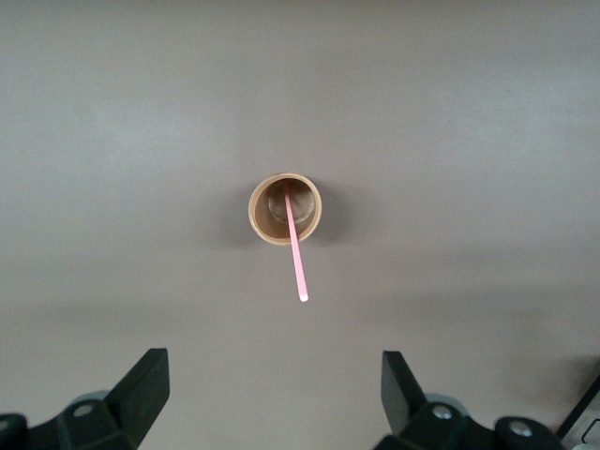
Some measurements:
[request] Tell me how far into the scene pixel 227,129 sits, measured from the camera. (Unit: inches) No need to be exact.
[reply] 20 in
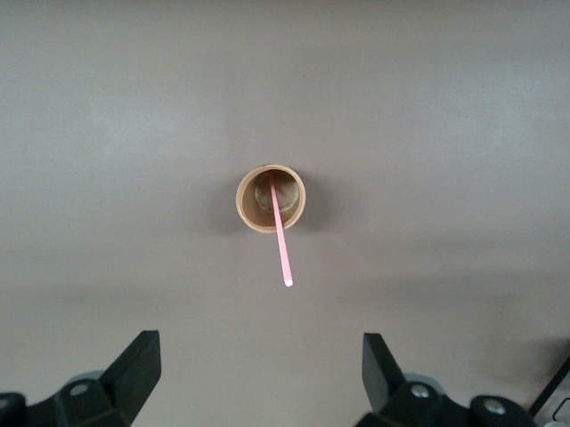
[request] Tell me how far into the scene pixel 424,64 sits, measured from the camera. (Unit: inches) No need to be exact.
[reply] 19 in
